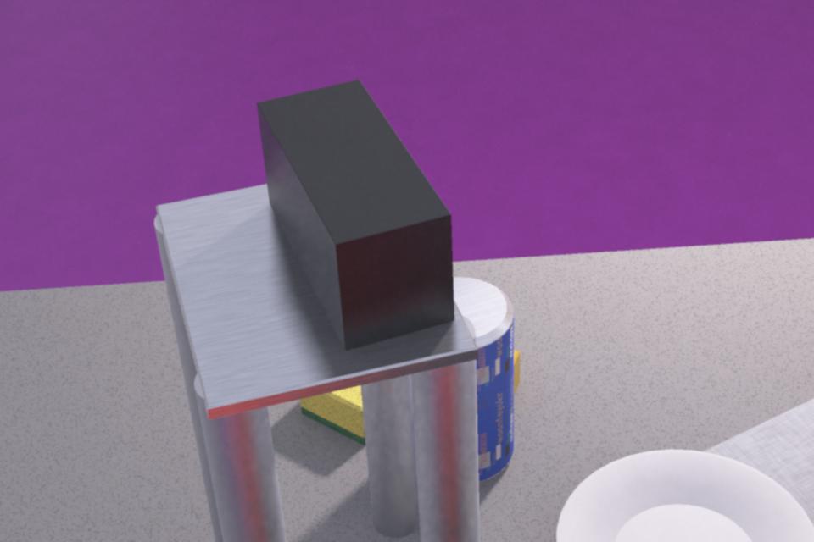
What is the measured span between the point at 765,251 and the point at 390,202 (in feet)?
1.787

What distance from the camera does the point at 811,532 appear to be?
85.6 centimetres

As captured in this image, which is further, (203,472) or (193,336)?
(203,472)

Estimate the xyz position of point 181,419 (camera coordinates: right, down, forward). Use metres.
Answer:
(-0.152, 0.100, 0.981)

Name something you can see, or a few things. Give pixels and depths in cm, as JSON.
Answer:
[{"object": "block", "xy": [358, 213], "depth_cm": 62.0}]

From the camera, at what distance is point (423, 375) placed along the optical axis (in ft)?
2.130

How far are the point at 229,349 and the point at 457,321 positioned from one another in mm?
102

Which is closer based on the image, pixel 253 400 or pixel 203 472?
pixel 253 400

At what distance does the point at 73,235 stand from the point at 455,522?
1.924m

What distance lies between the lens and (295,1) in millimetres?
3156

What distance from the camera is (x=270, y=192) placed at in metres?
0.721

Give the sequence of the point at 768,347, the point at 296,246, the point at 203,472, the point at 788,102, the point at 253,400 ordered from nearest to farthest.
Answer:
the point at 253,400, the point at 296,246, the point at 203,472, the point at 768,347, the point at 788,102

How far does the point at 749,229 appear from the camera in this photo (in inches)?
96.49

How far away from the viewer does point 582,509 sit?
88.2 cm

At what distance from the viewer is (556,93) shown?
2814 mm

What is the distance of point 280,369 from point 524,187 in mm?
1969

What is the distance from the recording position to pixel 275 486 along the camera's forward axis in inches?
26.25

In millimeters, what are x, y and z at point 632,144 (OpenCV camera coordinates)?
(411, -232, 2666)
